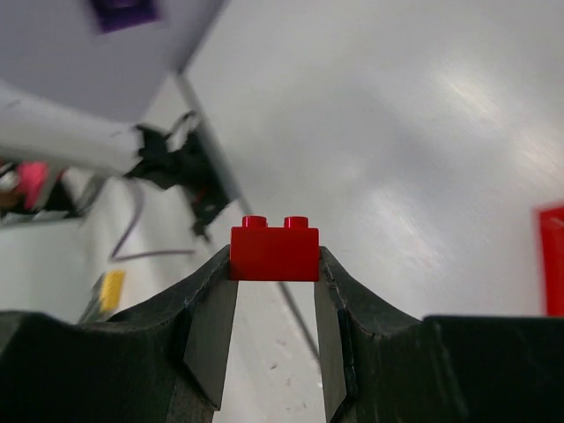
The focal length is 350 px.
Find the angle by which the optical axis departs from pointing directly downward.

around 44°

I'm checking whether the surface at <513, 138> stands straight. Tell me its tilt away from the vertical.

around 90°

